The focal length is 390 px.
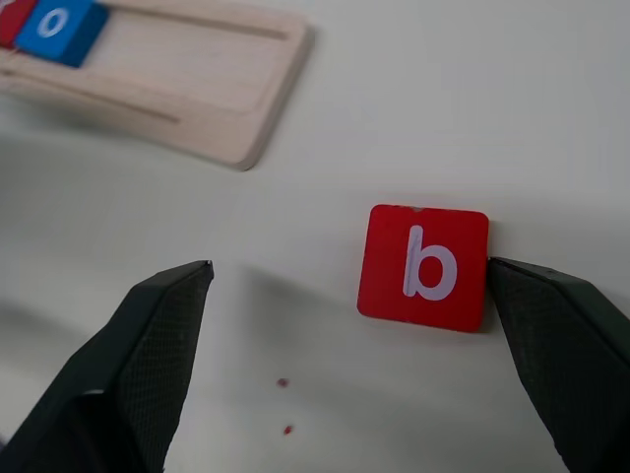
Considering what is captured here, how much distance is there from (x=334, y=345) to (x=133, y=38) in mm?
152

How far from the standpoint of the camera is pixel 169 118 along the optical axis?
149mm

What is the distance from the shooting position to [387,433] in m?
0.11

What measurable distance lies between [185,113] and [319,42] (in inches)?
2.25

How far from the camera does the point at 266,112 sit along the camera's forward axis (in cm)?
13.9

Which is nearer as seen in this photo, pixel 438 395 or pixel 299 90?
pixel 438 395

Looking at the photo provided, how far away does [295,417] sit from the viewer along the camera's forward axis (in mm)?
115

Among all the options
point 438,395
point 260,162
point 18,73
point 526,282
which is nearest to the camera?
point 526,282

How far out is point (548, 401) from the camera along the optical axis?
0.07m

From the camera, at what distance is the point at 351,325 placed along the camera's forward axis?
0.12 metres

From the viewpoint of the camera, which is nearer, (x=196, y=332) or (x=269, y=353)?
(x=196, y=332)

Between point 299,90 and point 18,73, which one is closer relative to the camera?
point 299,90

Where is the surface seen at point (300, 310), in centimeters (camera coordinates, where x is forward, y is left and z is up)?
(12.1, 0.3, -2.3)

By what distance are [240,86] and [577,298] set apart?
0.13 meters

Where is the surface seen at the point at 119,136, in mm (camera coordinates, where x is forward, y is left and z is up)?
(158, 78, 41)

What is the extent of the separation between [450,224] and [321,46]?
85 mm

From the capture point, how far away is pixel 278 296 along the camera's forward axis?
12.4 cm

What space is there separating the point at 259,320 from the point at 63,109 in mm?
132

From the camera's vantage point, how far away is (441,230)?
4.10 inches

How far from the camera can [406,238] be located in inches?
4.18

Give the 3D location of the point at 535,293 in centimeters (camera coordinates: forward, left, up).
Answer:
(7.9, -4.6, -1.2)

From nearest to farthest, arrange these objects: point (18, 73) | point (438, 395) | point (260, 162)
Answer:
point (438, 395), point (260, 162), point (18, 73)
